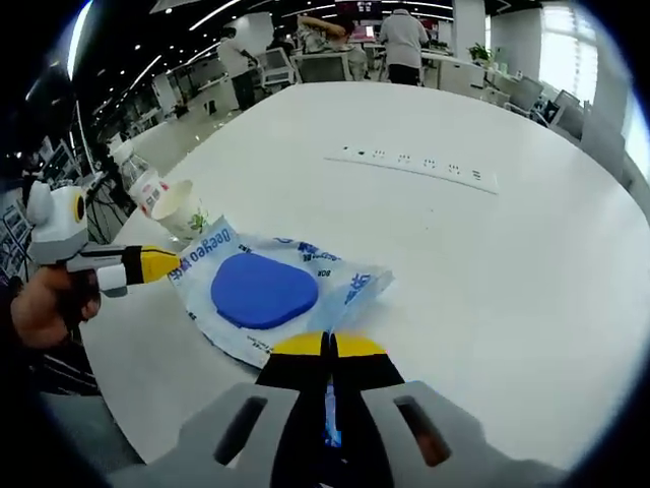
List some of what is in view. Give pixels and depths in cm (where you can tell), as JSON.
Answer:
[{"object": "clear water bottle", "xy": [138, 175]}, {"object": "paper cup", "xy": [180, 208], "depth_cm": 20.0}, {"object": "round white table", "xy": [477, 276], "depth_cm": 18.2}, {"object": "white power strip", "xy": [410, 168], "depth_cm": 29.6}]

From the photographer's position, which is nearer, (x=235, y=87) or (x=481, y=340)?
(x=481, y=340)

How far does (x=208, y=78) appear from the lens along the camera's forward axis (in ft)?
11.333

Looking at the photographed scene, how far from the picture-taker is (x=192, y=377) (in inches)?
6.16

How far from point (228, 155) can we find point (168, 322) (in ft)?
1.222

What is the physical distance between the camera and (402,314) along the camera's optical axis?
0.578 ft

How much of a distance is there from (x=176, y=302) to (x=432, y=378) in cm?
29.0

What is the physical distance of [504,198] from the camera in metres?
0.236

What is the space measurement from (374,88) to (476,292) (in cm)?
71.3

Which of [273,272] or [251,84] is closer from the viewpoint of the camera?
[273,272]

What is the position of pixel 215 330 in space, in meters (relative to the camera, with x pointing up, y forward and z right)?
(-0.078, 0.157, -0.097)

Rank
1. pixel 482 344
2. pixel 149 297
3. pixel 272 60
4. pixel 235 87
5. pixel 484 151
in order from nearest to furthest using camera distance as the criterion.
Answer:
pixel 482 344 → pixel 149 297 → pixel 484 151 → pixel 272 60 → pixel 235 87

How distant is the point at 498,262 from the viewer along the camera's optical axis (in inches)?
7.25

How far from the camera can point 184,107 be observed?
12.729 feet

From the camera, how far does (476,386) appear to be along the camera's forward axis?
119 millimetres

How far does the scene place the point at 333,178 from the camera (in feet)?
0.995

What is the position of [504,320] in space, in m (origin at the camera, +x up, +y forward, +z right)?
(-0.078, 0.147, 0.173)

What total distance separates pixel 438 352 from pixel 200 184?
1.516ft
